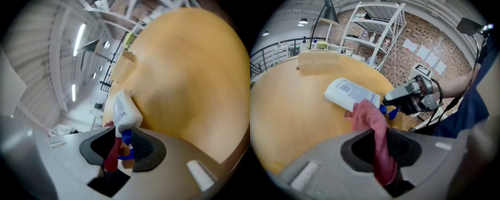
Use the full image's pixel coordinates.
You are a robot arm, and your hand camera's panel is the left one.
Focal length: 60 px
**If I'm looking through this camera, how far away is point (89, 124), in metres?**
3.352 m

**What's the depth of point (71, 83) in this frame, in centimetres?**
298.4 cm

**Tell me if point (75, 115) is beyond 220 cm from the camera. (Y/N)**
Y

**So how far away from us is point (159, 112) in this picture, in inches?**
4.1 in

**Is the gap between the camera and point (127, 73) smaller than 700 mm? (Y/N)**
Y

